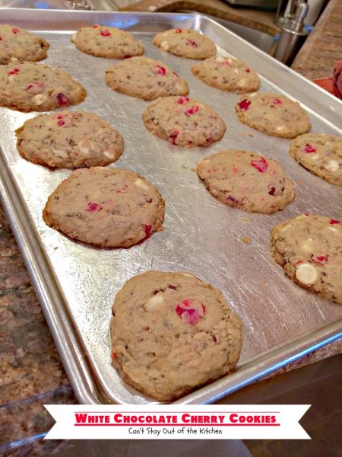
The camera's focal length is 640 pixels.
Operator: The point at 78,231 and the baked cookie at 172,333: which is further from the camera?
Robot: point at 78,231
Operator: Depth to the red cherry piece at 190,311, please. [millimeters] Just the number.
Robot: 368
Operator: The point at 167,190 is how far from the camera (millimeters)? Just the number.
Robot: 469
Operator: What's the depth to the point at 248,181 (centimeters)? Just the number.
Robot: 47.8
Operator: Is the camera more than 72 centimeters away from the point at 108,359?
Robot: No.
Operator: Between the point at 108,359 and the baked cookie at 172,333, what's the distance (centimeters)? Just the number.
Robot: 3.8
